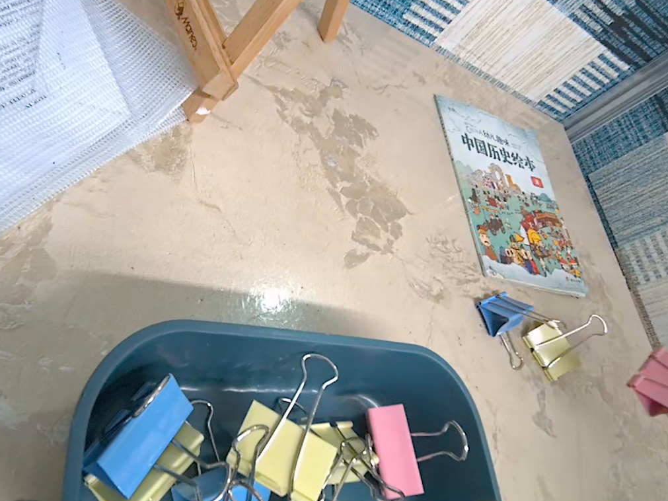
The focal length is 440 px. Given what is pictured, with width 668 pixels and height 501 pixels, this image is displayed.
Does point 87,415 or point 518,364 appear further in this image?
point 518,364

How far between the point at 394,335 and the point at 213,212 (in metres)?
0.174

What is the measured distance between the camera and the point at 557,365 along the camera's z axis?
49.5 cm

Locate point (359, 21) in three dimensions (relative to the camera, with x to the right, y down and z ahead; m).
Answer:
(0.025, -0.256, 0.556)

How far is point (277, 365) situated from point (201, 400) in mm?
47

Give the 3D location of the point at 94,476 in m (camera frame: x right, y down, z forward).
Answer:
(-0.110, 0.097, 0.184)

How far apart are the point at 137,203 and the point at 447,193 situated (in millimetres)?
349

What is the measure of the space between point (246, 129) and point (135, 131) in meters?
0.099

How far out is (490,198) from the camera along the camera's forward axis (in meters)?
0.565

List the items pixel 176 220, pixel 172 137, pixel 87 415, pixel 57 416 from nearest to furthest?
pixel 87 415, pixel 57 416, pixel 176 220, pixel 172 137

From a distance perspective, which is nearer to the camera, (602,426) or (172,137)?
(172,137)

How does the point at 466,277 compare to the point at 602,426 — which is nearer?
the point at 466,277

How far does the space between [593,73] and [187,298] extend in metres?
0.770

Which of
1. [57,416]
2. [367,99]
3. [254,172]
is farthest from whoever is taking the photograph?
[367,99]

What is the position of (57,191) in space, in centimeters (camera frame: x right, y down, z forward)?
(-16.2, -3.3, 23.6)

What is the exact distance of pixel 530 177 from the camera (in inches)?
26.00

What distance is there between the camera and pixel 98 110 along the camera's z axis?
0.273m

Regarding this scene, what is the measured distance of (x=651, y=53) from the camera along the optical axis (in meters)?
0.779

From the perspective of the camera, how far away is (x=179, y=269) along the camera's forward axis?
0.270 metres

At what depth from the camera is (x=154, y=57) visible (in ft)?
1.046

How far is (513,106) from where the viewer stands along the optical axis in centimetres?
75.5

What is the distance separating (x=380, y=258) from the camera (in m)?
0.402

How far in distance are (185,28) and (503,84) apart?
603 millimetres
